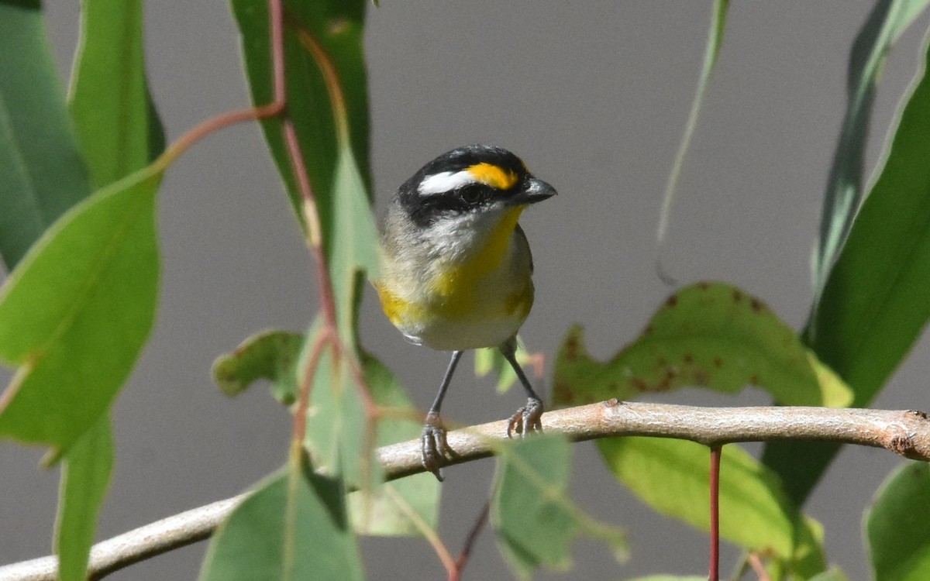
Query: Would the narrow green leaf at pixel column 701, row 355 make it through a 10 mm-wide passage?
Result: no
Query: Estimate the small bird at pixel column 461, row 268's real width, not how big it looks in the image. Answer in millimeters.
Result: 41 mm
Query: distance camera the narrow green leaf at pixel column 701, row 355
Answer in millimeters.
Result: 369 mm
Query: Looking at this photo, what's the depth of the small bird at pixel column 461, row 268? Answer in millimeters.
Result: 421 mm
